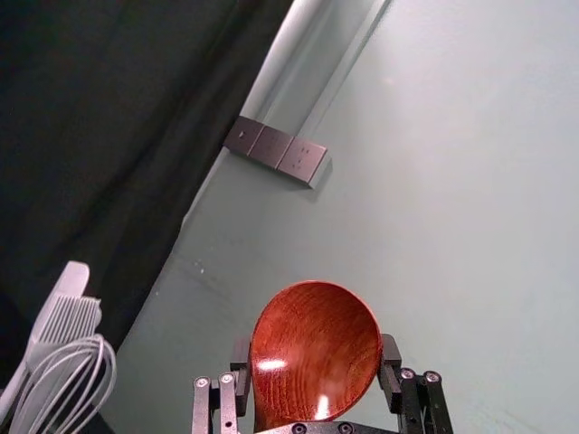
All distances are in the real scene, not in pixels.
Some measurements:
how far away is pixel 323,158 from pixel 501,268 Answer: around 39.1 cm
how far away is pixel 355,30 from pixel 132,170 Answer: around 61.1 cm
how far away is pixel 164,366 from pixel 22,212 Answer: around 44.6 cm
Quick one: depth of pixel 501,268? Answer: around 60.5 cm
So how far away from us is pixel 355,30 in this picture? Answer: around 83.4 cm
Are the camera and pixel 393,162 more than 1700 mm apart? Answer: no
